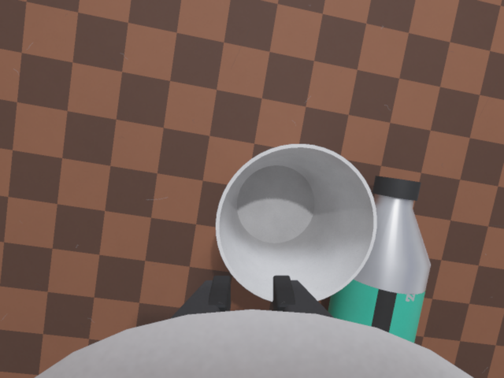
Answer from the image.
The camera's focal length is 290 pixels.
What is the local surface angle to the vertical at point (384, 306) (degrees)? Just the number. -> 72
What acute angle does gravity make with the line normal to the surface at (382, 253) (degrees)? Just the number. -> 40
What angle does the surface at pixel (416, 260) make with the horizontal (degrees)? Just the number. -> 30
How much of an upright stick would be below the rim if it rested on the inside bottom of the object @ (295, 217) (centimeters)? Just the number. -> 7.5
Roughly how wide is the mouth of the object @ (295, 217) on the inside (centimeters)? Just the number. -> 8.6
